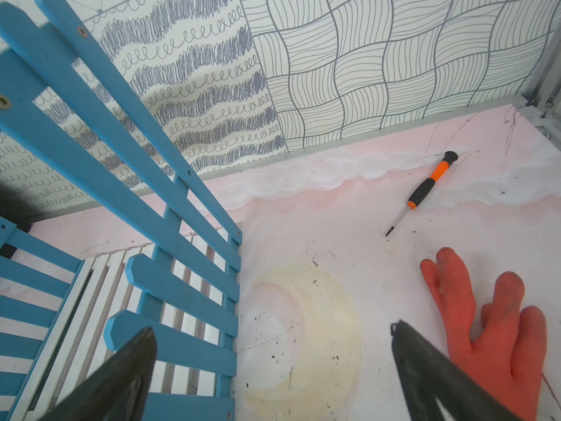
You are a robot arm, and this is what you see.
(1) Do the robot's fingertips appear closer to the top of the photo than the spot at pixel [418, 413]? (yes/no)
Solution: yes
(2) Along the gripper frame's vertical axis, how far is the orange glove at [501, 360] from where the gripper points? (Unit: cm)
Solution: down 9.5
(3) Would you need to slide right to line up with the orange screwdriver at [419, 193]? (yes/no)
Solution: yes
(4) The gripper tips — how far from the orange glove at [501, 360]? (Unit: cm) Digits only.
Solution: 20.5
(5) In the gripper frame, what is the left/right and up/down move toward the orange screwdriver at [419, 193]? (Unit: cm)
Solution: right 18.4, then down 4.0
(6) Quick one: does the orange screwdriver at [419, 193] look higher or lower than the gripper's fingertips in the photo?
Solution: higher
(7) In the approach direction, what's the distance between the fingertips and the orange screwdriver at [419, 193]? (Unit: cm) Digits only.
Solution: 21.3
